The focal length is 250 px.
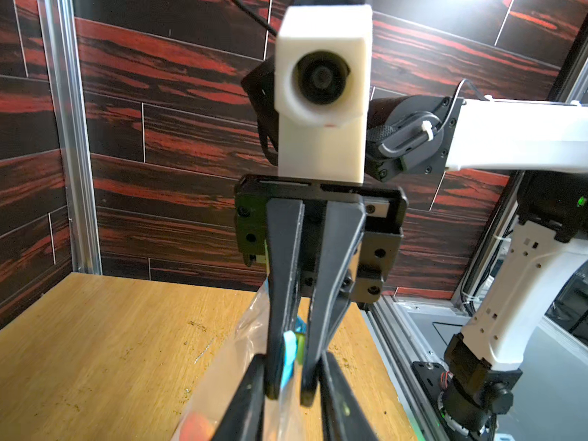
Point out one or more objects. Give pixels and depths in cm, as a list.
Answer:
- blue strip [287,355]: 9.6 cm

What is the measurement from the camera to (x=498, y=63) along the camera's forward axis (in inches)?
20.30

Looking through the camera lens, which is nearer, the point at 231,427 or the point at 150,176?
the point at 231,427

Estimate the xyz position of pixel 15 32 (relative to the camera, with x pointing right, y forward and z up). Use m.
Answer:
(-0.416, 0.361, 0.262)

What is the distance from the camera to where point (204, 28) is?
44.6 cm

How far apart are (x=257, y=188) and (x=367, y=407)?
442 mm

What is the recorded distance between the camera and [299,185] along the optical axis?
14.0 cm

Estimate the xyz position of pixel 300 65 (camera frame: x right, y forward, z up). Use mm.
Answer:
(3, 102, 59)

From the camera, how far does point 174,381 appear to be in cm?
38.6

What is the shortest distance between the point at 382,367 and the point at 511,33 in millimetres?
670

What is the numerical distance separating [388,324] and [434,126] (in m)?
0.514

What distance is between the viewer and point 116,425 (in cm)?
32.1

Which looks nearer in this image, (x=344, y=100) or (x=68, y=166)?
(x=344, y=100)

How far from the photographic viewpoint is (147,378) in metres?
0.381

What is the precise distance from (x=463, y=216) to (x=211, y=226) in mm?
633

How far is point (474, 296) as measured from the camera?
72.1 centimetres

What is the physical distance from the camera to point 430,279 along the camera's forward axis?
0.708m

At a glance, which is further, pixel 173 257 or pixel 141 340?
pixel 173 257
